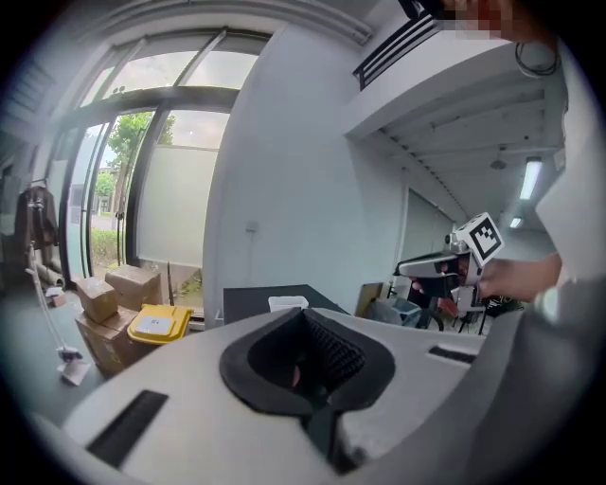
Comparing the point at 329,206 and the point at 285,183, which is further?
the point at 329,206

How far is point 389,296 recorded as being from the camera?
1734 millimetres

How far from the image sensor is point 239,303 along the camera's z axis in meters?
0.655

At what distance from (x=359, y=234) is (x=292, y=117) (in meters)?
1.422

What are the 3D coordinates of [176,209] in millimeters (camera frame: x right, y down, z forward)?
(-1265, -302, 1171)

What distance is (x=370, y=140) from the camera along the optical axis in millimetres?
1457

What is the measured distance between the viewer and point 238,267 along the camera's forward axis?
114.6 cm

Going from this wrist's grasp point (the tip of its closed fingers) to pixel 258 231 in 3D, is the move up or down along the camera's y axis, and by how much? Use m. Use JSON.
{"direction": "up", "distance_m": 0.120}

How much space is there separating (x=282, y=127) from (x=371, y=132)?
0.929 metres

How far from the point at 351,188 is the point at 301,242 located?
0.818 meters

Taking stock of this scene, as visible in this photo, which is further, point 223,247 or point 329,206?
point 329,206

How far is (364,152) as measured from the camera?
1498 millimetres

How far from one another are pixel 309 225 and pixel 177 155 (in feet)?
5.250

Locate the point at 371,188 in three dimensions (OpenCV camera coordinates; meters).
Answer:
(0.850, -0.611, 1.578)

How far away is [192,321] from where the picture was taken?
1.261 metres

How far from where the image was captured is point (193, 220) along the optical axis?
4.080ft

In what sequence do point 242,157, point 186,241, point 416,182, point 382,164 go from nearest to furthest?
point 242,157
point 186,241
point 382,164
point 416,182

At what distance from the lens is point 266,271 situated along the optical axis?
123.3cm

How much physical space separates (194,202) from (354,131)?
183.2 cm

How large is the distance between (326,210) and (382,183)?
37.39 inches

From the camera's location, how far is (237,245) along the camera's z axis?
1.130 metres

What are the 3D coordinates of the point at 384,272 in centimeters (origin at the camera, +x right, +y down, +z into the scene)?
(116.3, 45.8, 180.4)

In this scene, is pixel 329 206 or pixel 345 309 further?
pixel 345 309

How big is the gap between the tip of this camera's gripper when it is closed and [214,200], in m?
1.210

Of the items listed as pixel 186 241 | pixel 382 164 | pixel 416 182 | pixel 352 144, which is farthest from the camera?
pixel 416 182

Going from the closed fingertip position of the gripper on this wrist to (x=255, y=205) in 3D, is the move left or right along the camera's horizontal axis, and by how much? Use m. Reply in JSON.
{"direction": "left", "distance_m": 0.393}

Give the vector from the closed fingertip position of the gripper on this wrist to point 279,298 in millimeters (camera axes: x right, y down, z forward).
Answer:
(-101, 206, 484)
